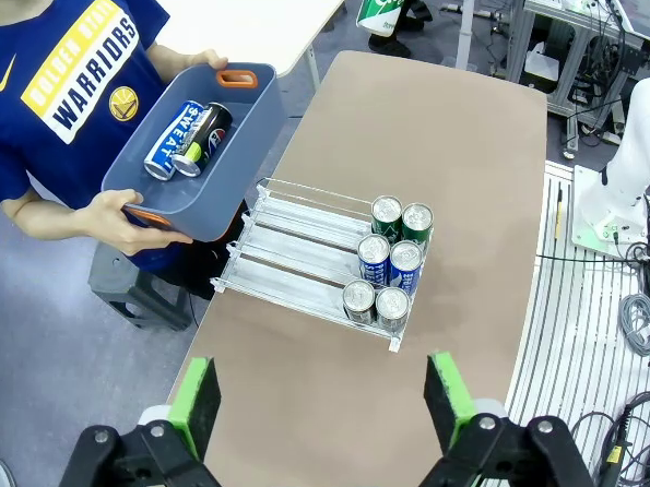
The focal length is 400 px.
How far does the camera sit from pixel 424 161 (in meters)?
0.842

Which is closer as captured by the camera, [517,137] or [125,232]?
[125,232]

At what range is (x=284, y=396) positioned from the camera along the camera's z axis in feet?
2.212

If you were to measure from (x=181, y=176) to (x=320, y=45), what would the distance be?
2180mm

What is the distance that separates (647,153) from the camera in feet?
1.831

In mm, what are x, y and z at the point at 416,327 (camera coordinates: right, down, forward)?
(168, 153, 697)

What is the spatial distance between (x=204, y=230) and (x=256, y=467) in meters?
0.432

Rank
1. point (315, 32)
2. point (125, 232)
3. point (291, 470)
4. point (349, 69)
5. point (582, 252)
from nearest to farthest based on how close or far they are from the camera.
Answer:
point (125, 232), point (291, 470), point (582, 252), point (349, 69), point (315, 32)

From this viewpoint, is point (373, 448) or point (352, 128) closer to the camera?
point (373, 448)

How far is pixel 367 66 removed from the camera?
39.40 inches

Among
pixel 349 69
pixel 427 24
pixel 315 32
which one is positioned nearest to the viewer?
pixel 349 69

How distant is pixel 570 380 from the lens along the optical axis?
0.718 meters

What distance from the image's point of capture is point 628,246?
799 millimetres

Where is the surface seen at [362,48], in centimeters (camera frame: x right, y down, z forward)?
(24.3, -126.9, 234.8)

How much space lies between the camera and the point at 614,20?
3.930 ft

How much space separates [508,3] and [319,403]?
3151mm

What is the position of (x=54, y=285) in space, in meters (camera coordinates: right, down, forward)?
(-1.563, 0.246, 1.892)

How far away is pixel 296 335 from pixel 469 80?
0.776 metres

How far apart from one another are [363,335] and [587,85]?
1967mm

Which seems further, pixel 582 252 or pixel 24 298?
pixel 24 298

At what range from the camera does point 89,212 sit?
51.7cm

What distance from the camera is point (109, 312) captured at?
5.844 ft

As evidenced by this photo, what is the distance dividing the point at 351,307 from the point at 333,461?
28.3 cm
